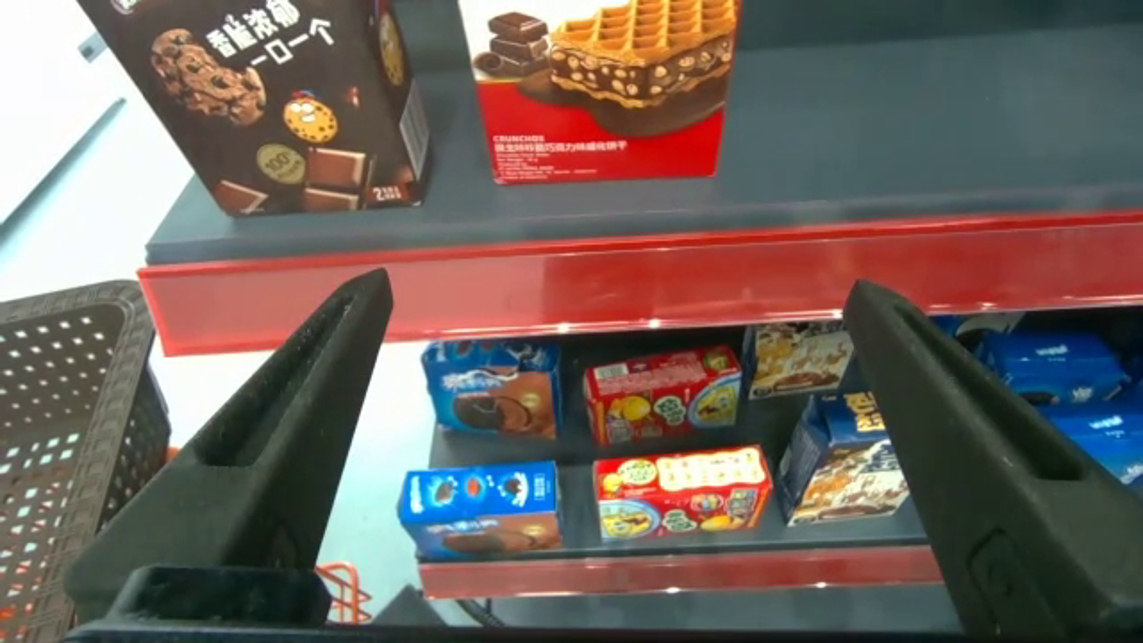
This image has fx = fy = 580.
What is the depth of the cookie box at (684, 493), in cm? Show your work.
True size ≈ 12.6 cm
Edges: (600, 501), (770, 485)
Apparent size = √((770 - 600)² + (501 - 485)²) = 171 px
Distance from the camera = focal length · true size / apparent size = 580 · 12.6 / 171 = 42.7 cm
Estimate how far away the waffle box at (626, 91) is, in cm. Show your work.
True size ≈ 8.3 cm
Edges: (477, 91), (727, 91)
Apparent size = 727 - 477 = 250 px
Distance from the camera = focal length · true size / apparent size = 580 · 8.3 / 250 = 19.3 cm
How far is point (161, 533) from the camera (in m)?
0.067
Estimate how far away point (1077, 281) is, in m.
0.215
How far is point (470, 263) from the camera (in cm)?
21.6
